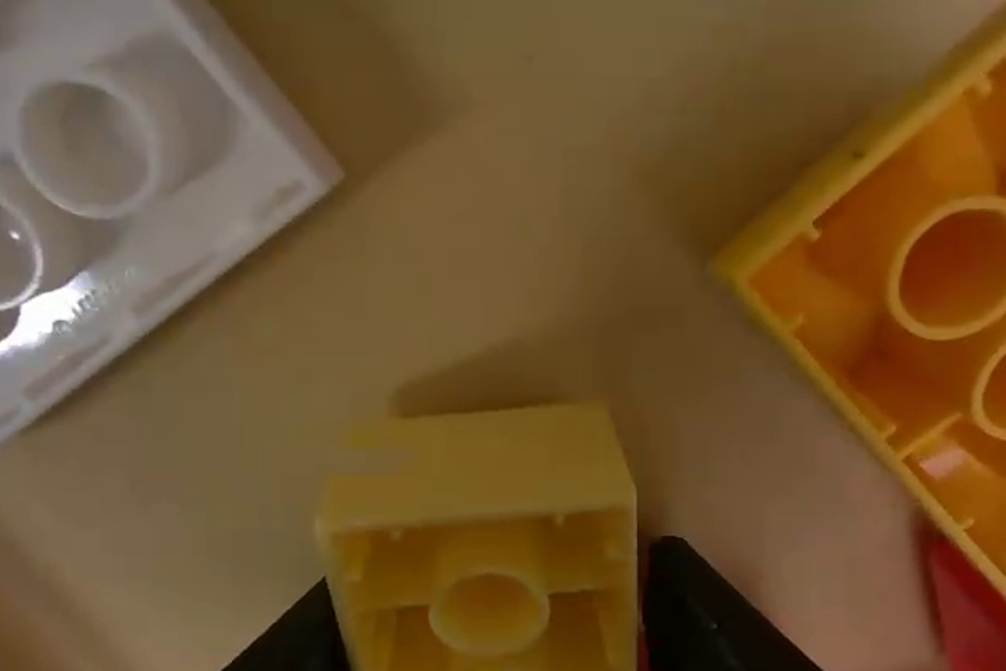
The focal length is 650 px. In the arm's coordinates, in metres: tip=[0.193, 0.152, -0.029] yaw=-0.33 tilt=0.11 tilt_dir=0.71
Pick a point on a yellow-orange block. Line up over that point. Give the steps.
Yellow-orange block: pixel (951, 292)
Going straight down, the gripper lands at: (516, 584)
Error right in the picture: about 0.043 m
Error up in the picture: about 0.047 m
Picture right, in the arm's axes = (cos(yaw), sin(yaw)) = (cos(-0.33), sin(-0.33)) = (0.946, -0.324)
Picture up, in the arm's axes = (-sin(yaw), cos(yaw)) = (0.324, 0.946)
Move = error right * picture right + error up * picture up = 0.043 * (0.946, -0.324) + 0.047 * (0.324, 0.946) = (0.056, 0.031) m
New position = tip + move = (0.193, 0.152) + (0.056, 0.031) = (0.249, 0.183) m
Distance to move = sqrt(0.056^2 + 0.031^2) = 0.064 m
Already lined up (within 0.02 m)? 0.064 >= 0.02, so no
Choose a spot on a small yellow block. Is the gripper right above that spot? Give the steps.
Small yellow block: pixel (487, 476)
Going straight down, the gripper lands at: (516, 584)
Error right in the picture: about -0.004 m
Error up in the picture: about 0.028 m
Picture right, in the arm's axes = (cos(yaw), sin(yaw)) = (cos(-0.33), sin(-0.33)) = (0.946, -0.324)
Picture up, in the arm's axes = (-sin(yaw), cos(yaw)) = (0.324, 0.946)
Move = error right * picture right + error up * picture up = -0.004 * (0.946, -0.324) + 0.028 * (0.324, 0.946) = (0.005, 0.028) m
New position = tip + move = (0.193, 0.152) + (0.005, 0.028) = (0.198, 0.180) m
Distance to move = sqrt(0.005^2 + 0.028^2) = 0.028 m
Lined up (within 0.02 m)? 0.028 >= 0.02, so no
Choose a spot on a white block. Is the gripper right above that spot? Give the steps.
White block: pixel (90, 159)
Going straight down, the gripper lands at: (516, 584)
Error right in the picture: about -0.044 m
Error up in the picture: about 0.061 m
Picture right, in the arm's axes = (cos(yaw), sin(yaw)) = (cos(-0.33), sin(-0.33)) = (0.946, -0.324)
Picture up, in the arm's axes = (-sin(yaw), cos(yaw)) = (0.324, 0.946)
Move = error right * picture right + error up * picture up = -0.044 * (0.946, -0.324) + 0.061 * (0.324, 0.946) = (-0.022, 0.072) m
New position = tip + move = (0.193, 0.152) + (-0.022, 0.072) = (0.171, 0.224) m
Distance to move = sqrt((-0.022)^2 + 0.072^2) = 0.075 m
Lined up (within 0.02 m)? 0.075 >= 0.02, so no
